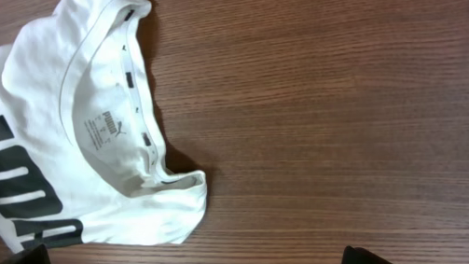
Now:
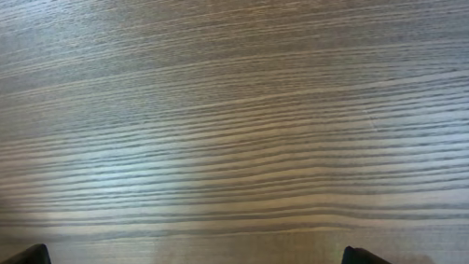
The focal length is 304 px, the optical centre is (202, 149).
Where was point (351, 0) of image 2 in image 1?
[376, 163]
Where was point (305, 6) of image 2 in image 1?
[337, 164]
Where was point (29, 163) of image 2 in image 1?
[82, 258]
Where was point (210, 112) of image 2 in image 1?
[251, 236]
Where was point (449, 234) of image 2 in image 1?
out of view
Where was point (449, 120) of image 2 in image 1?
out of view
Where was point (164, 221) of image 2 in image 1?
out of view
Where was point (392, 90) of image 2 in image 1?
[415, 238]
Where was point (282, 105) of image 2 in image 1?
[315, 238]
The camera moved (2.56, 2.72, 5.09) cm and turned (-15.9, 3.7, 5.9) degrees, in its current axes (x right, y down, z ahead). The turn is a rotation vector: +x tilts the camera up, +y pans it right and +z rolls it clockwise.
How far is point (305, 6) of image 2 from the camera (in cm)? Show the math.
In image 1: (337, 164)
Lens distortion: small
With the camera's turn undone = (337, 164) rotated by (15.9, -3.7, -5.9) degrees = (314, 66)
Shift in y = 66 - 6 = 60 px
Pixels from centre = 66 - 149 = -83 px
Depth = (focal length * move down - pixels from centre * move ahead) / shift = (304 * 2.72 - (-83) * 5.09) / 60 = (826.88 - (-422.47)) / 60 = 1249.35 / 60 = 20.8 cm
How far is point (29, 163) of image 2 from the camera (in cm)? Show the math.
In image 1: (82, 258)
Lens distortion: small
With the camera's turn undone = (82, 258) rotated by (15.9, -3.7, -5.9) degrees = (74, 183)
Shift in x = 74 - 29 = 45 px
Pixels from centre = 74 - 202 = -128 px
Depth = (focal length * move right - pixels from centre * move ahead) / shift = (304 * 2.56 - (-128) * 5.09) / 45 = (778.24 - (-651.52)) / 45 = 1429.76 / 45 = 31.8 cm
